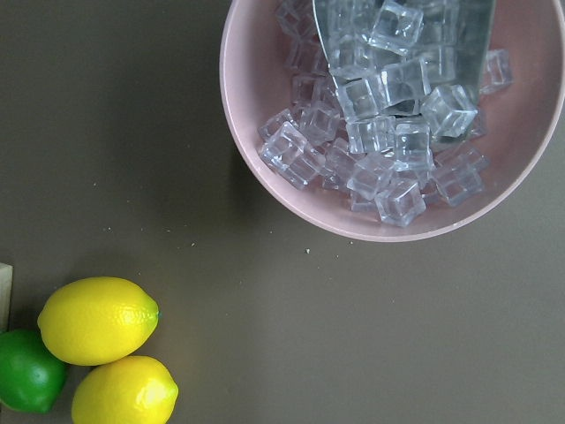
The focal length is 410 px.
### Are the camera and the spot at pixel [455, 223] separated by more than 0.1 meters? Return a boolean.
true

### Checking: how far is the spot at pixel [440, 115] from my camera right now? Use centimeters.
24.3 centimeters.

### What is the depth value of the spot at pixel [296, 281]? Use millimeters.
Looks like 350 millimeters.

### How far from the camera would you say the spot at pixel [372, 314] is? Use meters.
About 0.350 meters.

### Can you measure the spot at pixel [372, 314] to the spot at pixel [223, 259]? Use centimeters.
Roughly 13.7 centimeters in a straight line.

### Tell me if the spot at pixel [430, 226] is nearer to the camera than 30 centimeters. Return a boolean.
true

